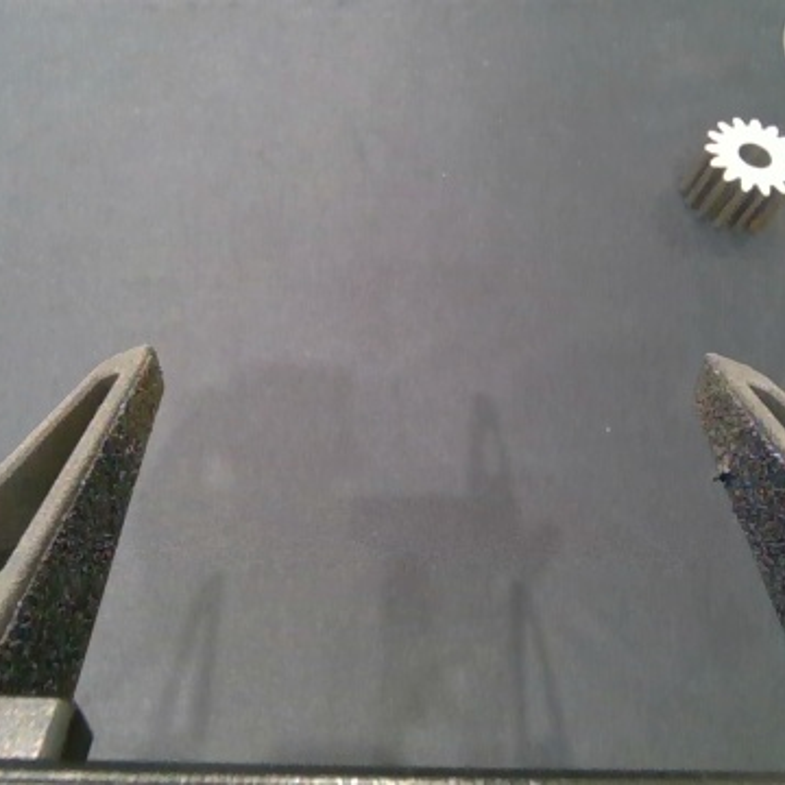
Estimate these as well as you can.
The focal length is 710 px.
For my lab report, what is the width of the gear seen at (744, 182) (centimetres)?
~3.9 cm.
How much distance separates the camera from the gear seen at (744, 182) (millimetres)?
~288 mm.
